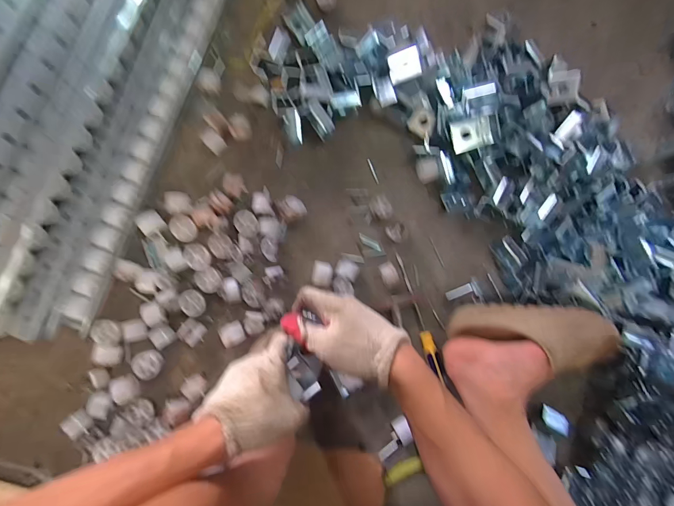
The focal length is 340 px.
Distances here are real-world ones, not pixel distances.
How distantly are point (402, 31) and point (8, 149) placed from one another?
59.3 cm

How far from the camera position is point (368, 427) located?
0.565 m

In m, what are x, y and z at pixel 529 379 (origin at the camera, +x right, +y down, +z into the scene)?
(0.275, 0.181, 0.490)

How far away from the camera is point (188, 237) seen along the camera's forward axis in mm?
541

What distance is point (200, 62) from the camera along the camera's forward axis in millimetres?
553

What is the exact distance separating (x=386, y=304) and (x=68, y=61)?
1.858ft

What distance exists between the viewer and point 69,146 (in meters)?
0.460

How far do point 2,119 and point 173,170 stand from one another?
0.205 metres

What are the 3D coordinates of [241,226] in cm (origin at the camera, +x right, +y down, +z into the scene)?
(-15.3, -4.3, 55.0)

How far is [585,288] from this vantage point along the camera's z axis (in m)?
0.560

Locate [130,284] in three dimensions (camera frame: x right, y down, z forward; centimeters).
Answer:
(-31.8, 4.8, 52.8)

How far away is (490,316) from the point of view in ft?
1.782

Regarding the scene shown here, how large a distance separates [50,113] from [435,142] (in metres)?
0.572

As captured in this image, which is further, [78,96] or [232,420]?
[78,96]

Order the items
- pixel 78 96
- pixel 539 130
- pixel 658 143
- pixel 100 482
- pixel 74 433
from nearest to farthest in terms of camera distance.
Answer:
pixel 100 482 < pixel 78 96 < pixel 74 433 < pixel 539 130 < pixel 658 143

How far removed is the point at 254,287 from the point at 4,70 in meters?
0.418

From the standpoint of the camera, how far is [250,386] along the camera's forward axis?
13.84 inches

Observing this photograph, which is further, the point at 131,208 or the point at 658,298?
the point at 658,298

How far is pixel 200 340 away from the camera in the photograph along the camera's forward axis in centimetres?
53.0

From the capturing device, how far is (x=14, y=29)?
43.0 centimetres

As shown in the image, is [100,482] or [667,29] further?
[667,29]

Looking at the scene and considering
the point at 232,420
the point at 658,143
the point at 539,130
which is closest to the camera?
the point at 232,420

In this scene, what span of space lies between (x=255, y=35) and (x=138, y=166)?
0.950 ft
